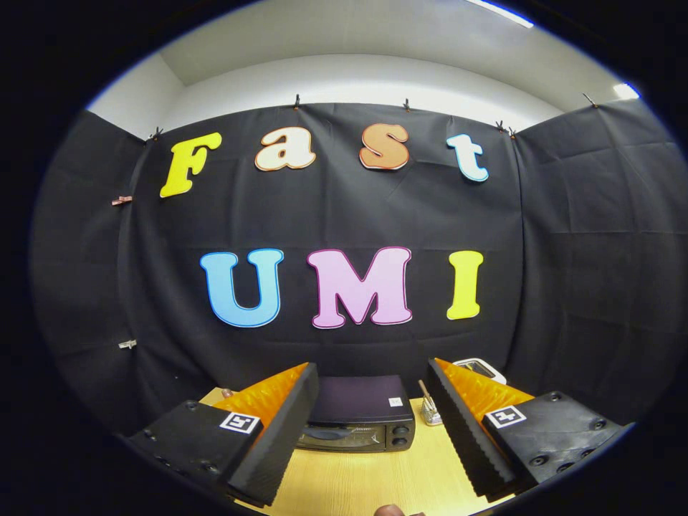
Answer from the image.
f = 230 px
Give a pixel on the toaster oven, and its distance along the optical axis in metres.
(359, 416), 0.406 m
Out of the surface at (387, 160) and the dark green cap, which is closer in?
Can't see any dark green cap.
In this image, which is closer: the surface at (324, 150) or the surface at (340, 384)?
The surface at (340, 384).
